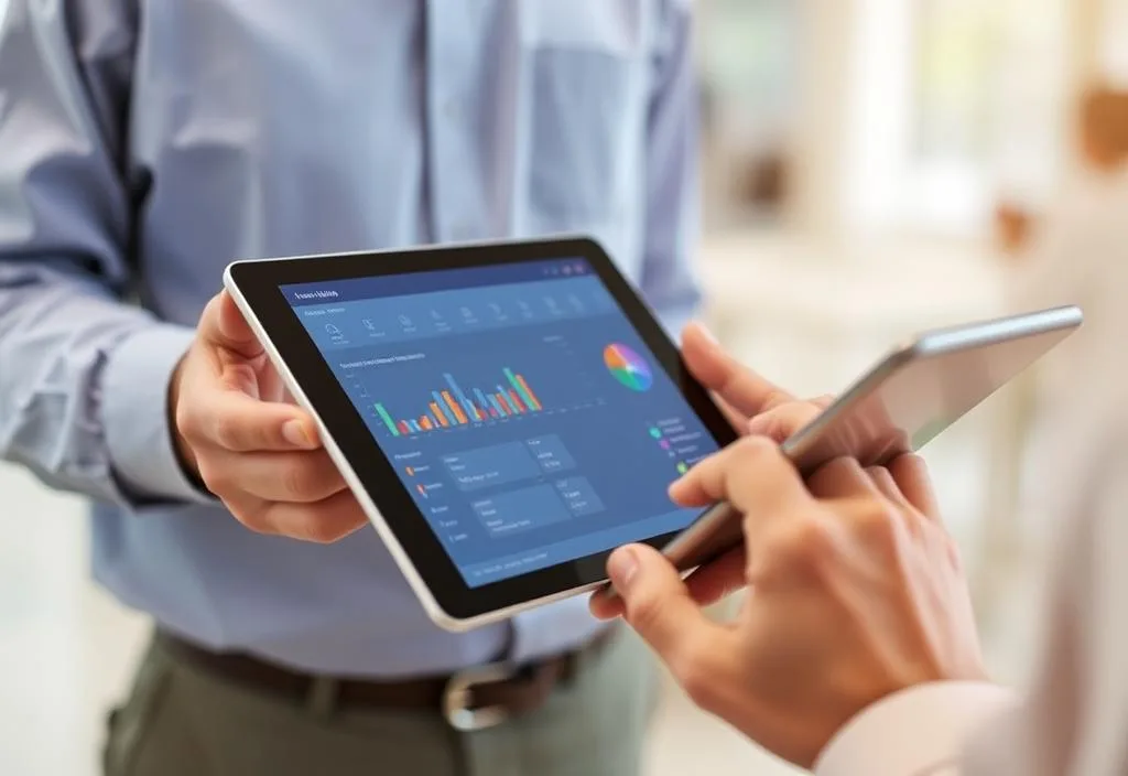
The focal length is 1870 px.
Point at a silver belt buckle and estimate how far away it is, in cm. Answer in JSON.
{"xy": [464, 698], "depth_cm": 111.4}
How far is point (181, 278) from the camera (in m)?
1.081
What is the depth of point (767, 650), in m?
0.721
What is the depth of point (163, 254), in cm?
107.5
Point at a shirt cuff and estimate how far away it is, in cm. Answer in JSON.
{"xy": [144, 417], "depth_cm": 97.9}
